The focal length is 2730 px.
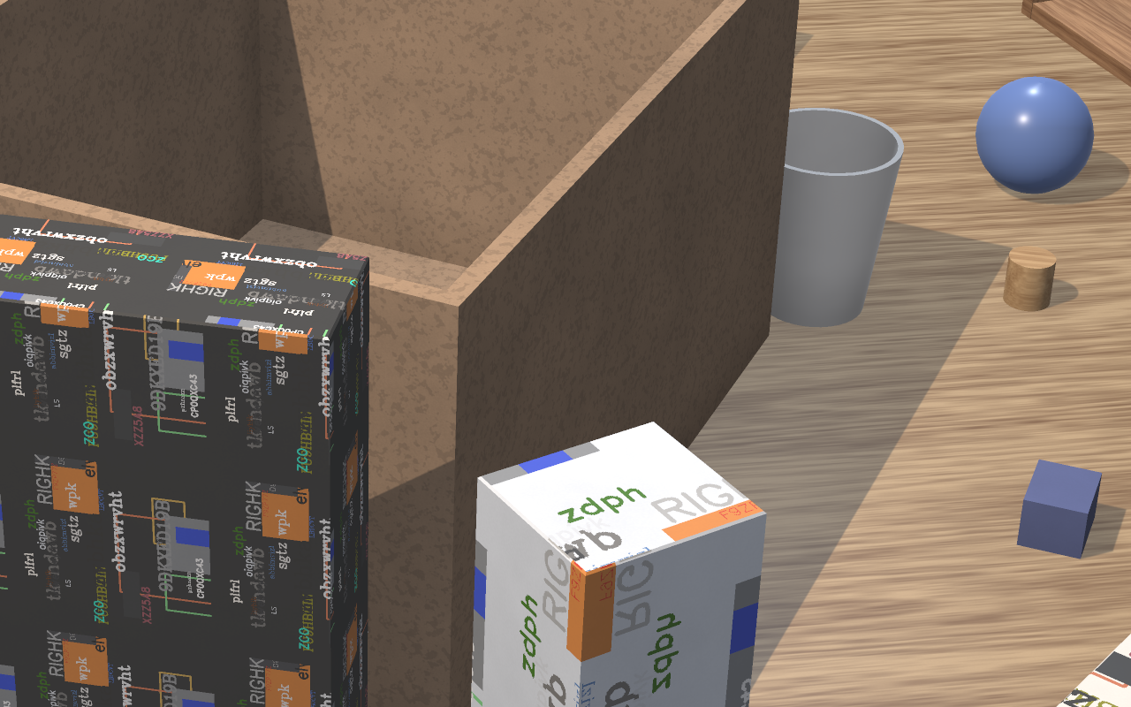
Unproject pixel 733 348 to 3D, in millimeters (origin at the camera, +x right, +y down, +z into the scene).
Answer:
(84, -2, 1356)

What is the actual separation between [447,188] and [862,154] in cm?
21.9

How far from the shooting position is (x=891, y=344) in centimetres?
141.4

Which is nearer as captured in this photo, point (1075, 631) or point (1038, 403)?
point (1075, 631)

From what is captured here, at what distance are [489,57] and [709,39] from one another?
8.73 inches

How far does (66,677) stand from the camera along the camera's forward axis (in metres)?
0.99

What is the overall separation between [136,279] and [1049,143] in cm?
73.7

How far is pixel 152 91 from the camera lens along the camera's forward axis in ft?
4.42

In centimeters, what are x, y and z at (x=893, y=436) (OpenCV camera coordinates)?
(16.1, 4.0, 133.6)

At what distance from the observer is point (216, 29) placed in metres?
1.40

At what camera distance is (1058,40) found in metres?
1.76

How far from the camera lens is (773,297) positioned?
1426mm

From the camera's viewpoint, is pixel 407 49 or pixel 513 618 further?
pixel 407 49

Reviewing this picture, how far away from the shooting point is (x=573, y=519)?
86.4 centimetres

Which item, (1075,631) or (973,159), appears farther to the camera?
(973,159)

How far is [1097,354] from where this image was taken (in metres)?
1.41

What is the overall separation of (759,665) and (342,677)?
24.6 cm
